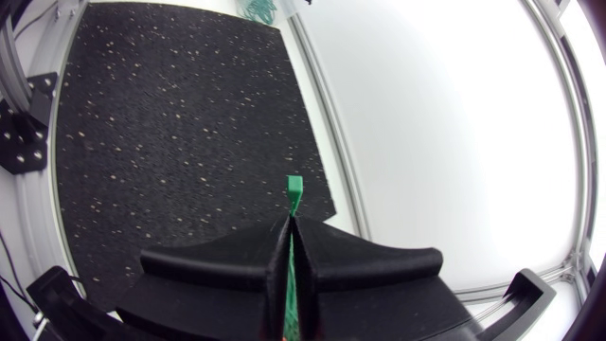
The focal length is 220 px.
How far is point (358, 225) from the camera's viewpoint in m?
0.630

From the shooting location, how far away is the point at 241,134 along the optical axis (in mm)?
424

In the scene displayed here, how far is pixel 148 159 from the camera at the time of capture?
285mm

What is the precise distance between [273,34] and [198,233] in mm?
581

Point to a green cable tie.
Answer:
(294, 188)

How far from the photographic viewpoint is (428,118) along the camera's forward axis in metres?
0.481

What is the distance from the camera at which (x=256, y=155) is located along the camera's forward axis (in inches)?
17.20

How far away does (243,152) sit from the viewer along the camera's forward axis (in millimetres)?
418

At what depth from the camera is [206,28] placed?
16.50 inches

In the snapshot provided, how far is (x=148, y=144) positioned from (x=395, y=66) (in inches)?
24.20

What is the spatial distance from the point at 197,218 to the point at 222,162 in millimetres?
113

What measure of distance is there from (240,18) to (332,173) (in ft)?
1.738

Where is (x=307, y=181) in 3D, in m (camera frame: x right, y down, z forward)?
(0.032, 0.052, 0.521)

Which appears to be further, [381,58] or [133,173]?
[381,58]

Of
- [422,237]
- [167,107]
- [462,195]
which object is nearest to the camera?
[167,107]

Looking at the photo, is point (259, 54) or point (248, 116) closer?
point (248, 116)

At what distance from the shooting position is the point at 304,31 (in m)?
0.677

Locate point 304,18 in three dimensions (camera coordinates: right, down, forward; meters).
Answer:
(0.040, -0.543, 0.699)
